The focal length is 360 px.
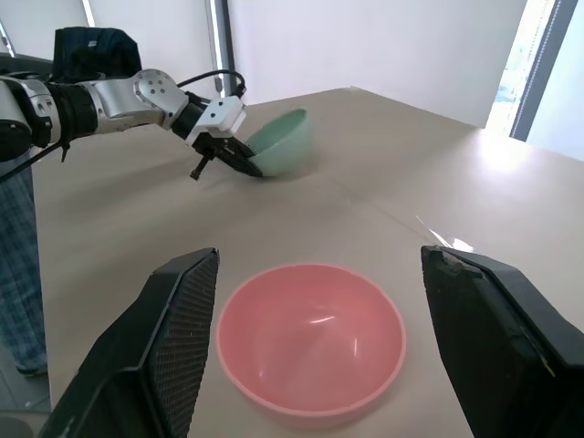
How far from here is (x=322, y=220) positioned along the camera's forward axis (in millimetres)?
461

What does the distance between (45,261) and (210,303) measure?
388 millimetres

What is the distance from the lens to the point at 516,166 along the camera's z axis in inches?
23.63

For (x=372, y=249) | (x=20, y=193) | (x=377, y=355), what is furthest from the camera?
(x=20, y=193)

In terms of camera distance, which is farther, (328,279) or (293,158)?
(293,158)

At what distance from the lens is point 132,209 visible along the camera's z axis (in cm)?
47.4

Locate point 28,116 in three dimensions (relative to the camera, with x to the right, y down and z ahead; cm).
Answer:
(-25.8, -10.3, 35.5)

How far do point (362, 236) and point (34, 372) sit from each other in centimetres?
109.7

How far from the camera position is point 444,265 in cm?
8.7

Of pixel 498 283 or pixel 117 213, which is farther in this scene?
pixel 117 213

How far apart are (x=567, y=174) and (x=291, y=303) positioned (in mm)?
537

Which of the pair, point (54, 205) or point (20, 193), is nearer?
point (54, 205)

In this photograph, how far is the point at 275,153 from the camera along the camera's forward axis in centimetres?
50.9

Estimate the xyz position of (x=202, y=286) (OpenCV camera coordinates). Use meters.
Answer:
(-0.021, 0.017, 0.087)

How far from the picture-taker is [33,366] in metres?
1.02

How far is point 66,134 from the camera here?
387 mm

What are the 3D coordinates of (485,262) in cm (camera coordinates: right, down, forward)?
(4.3, 1.0, 7.8)

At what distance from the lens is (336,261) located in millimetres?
395

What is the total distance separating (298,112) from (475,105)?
53.2cm

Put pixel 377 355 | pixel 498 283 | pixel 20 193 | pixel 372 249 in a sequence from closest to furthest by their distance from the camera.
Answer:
pixel 498 283
pixel 377 355
pixel 372 249
pixel 20 193

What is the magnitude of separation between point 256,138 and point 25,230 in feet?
2.28

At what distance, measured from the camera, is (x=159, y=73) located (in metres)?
0.45

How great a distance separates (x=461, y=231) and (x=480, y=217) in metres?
0.05
